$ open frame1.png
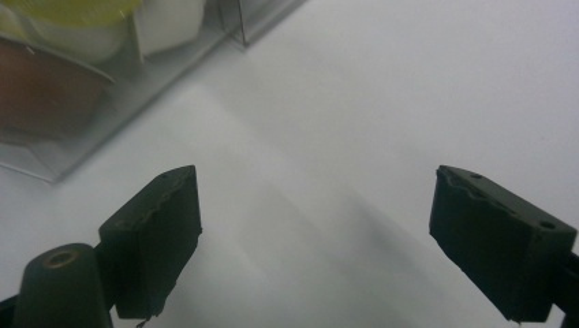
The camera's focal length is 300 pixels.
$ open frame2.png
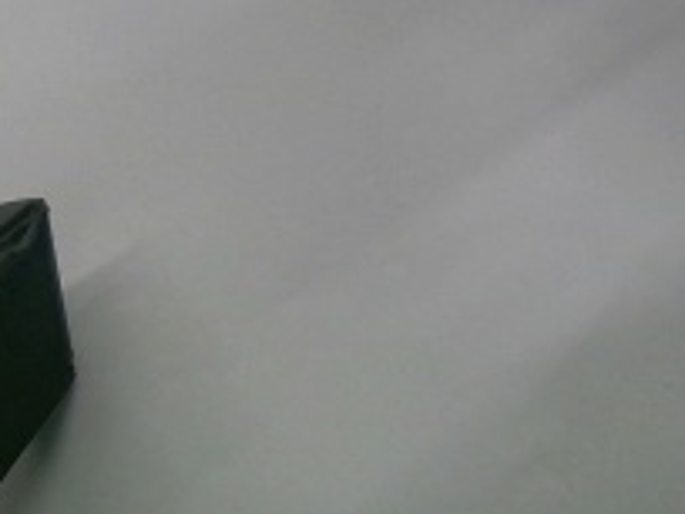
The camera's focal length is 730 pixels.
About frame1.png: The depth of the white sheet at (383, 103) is 14.7 centimetres.
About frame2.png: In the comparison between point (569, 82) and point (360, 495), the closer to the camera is point (360, 495).
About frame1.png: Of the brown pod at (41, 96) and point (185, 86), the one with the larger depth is point (185, 86).
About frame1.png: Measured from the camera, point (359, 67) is 15.5 centimetres away.
